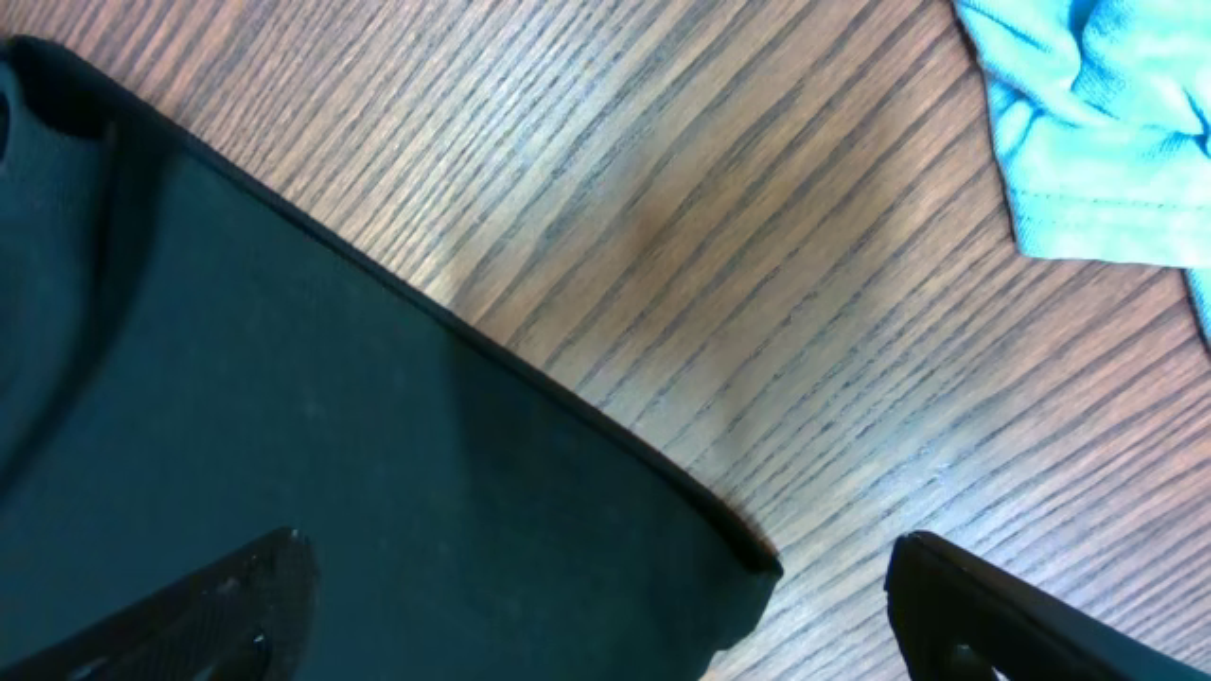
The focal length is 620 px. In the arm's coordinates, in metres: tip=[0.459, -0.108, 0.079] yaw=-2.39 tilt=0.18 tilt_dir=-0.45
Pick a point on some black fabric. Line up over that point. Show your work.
Black fabric: at (250, 394)
Where the gripper would land: (620, 383)
Error right in the image ≈ -0.113 m
Error up in the image ≈ -0.008 m
Image right, in the arm's axes = (cos(yaw), sin(yaw)) = (cos(-2.39), sin(-2.39)) = (-0.731, -0.683)
Image up, in the arm's axes = (-sin(yaw), cos(yaw)) = (0.683, -0.731)
Move = error right * image right + error up * image up = -0.113 * (-0.731, -0.683) + (-0.008) * (0.683, -0.731) = (0.077, 0.083) m
New position = tip + move = (0.459, -0.108) + (0.077, 0.083) = (0.536, -0.025) m
Length of the move = sqrt(0.077^2 + 0.083^2) = 0.113 m
Lined up before the move (within 0.02 m)? 0.113 >= 0.02, so no
